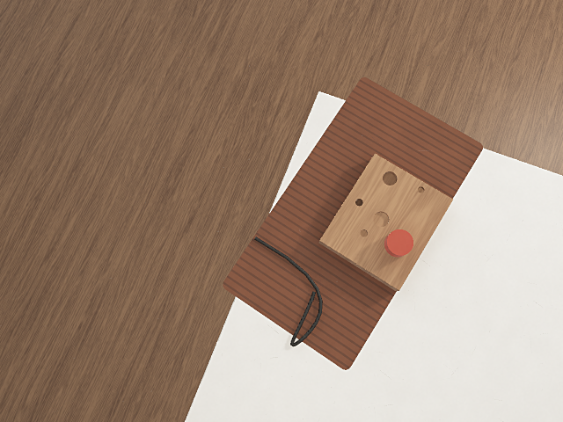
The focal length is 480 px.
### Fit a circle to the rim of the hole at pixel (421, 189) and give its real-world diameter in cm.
1.2 centimeters

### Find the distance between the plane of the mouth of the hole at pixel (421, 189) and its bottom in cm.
0.6 centimeters

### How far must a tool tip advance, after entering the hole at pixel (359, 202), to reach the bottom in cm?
1.8 centimeters

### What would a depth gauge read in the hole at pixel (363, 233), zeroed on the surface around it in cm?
0.5 centimeters

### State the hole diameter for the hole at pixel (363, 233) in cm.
1.3 centimeters

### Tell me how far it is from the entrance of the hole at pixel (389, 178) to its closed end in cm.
1.1 centimeters

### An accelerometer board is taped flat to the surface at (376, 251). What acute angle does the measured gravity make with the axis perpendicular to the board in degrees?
0°

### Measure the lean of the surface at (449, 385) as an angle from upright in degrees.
90°

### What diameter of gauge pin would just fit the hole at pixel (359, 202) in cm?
1.3 centimeters

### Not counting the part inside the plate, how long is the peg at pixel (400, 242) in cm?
2.5 centimeters

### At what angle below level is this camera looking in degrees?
78°

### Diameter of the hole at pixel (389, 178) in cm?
2.6 centimeters

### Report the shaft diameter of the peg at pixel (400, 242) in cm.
4.4 centimeters

